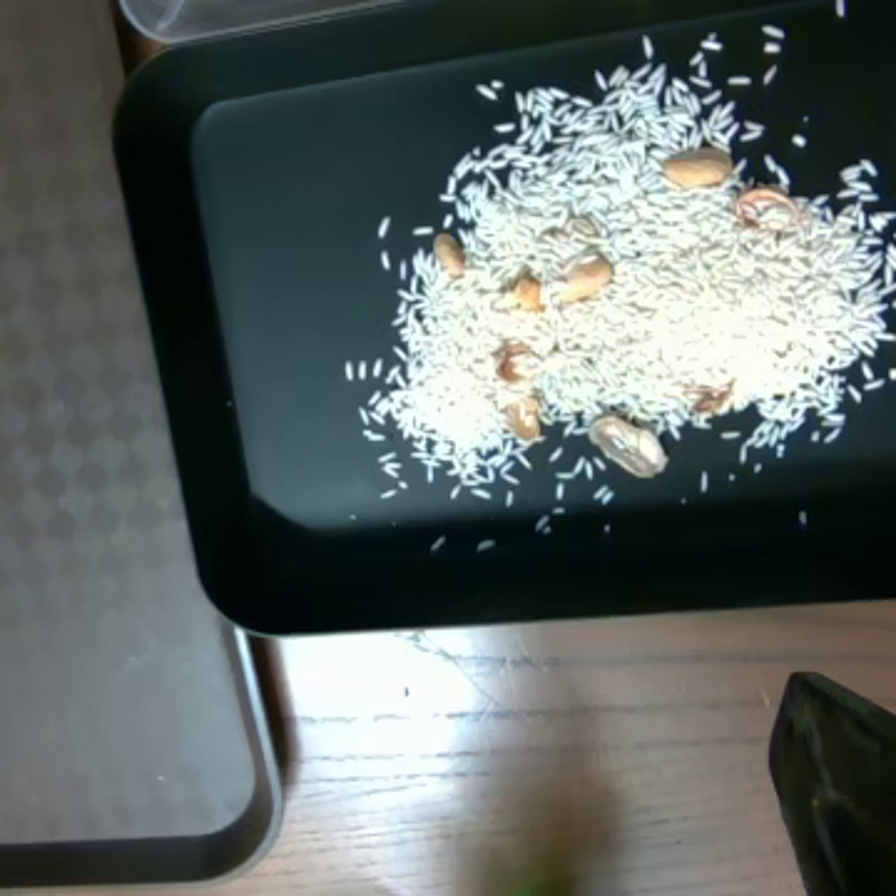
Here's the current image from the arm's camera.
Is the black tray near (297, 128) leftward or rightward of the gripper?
Left
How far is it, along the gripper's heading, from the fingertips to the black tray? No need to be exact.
21 centimeters
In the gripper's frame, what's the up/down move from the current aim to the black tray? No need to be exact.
Up: 6 centimeters
